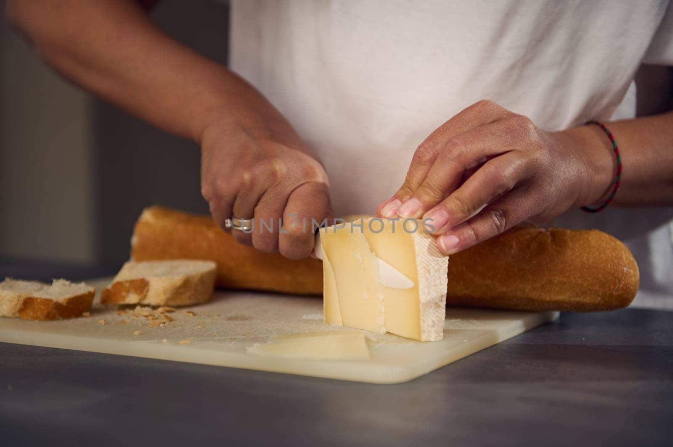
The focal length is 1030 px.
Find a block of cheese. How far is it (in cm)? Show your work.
Pixel: (367, 287)
Endpoints: (320, 237), (444, 316)
Apparent size = sqrt((444 - 320)^2 + (316 - 237)^2) = 147 px
Real size ≈ 9.7 cm
Distance = focal length * real size / apparent size = 1030 * 9.7 / 147 = 68.0 cm
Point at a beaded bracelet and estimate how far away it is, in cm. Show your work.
Pixel: (618, 173)
Endpoints: (604, 124), (606, 207)
Apparent size = sqrt((606 - 604)^2 + (207 - 124)^2) = 83 px
Real size ≈ 6.2 cm
Distance = focal length * real size / apparent size = 1030 * 6.2 / 83 = 76.9 cm
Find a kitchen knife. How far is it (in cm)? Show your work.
Pixel: (383, 269)
Endpoints: (315, 243), (413, 285)
Apparent size = sqrt((413 - 315)^2 + (285 - 243)^2) = 107 px
Real size ≈ 7.0 cm
Distance = focal length * real size / apparent size = 1030 * 7.0 / 107 = 67.4 cm
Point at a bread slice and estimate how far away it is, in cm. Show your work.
Pixel: (162, 284)
Endpoints: (103, 290), (213, 278)
Apparent size = sqrt((213 - 103)^2 + (290 - 278)^2) = 111 px
Real size ≈ 8.5 cm
Distance = focal length * real size / apparent size = 1030 * 8.5 / 111 = 78.9 cm
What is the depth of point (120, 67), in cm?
87.3
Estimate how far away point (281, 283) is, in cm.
83.9
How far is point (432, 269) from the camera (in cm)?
66.7
